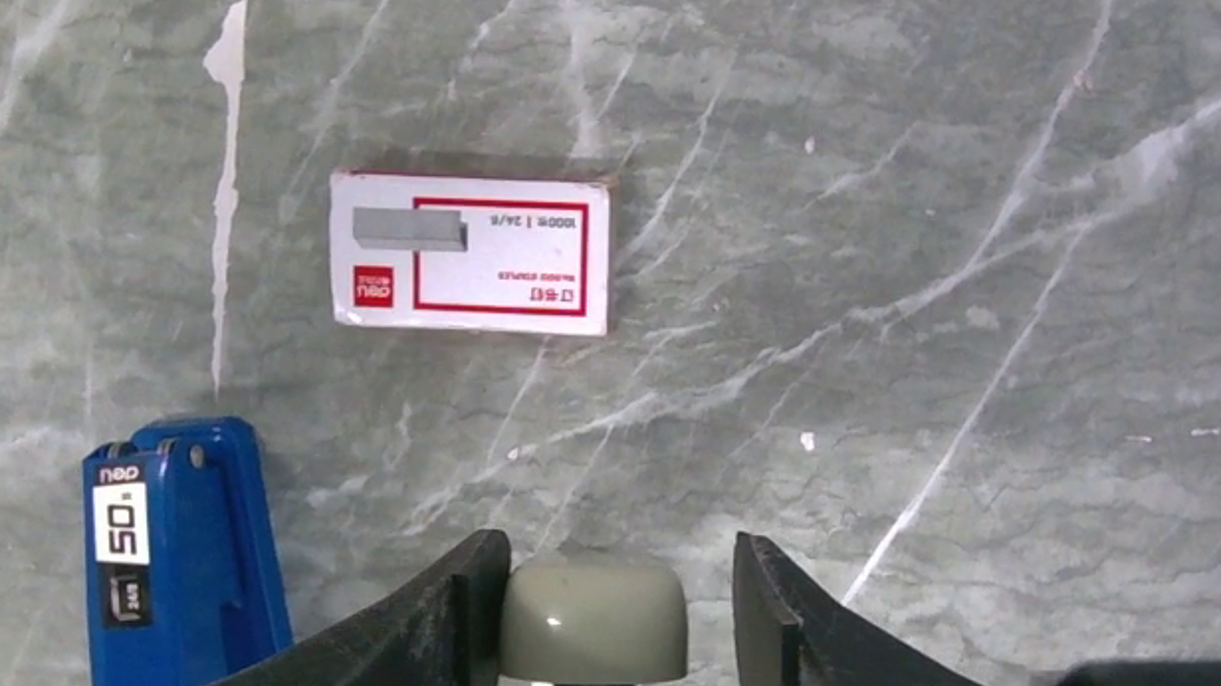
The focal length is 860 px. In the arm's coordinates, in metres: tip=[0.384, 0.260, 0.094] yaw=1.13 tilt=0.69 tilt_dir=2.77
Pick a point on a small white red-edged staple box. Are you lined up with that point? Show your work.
Small white red-edged staple box: pixel (460, 250)
Spot straight below the gripper: (620, 551)
Offset right in the picture ≈ -0.045 m
Offset up in the picture ≈ 0.054 m
Picture right, in the arm's axes = (cos(yaw), sin(yaw)) = (cos(1.13), sin(1.13)) = (0.427, 0.904)
Picture up, in the arm's axes = (-sin(yaw), cos(yaw)) = (-0.904, 0.427)
Move = offset right × picture right + offset up × picture up = -0.045 × (0.427, 0.904) + 0.054 × (-0.904, 0.427) = (-0.068, -0.018) m
Goal = tip + move = (0.384, 0.260) + (-0.068, -0.018) = (0.316, 0.242) m
Length of the move = √((-0.068)² + (-0.018)²) = 0.070 m
Lined up (within 0.02 m)? 0.070 ≥ 0.02, so no
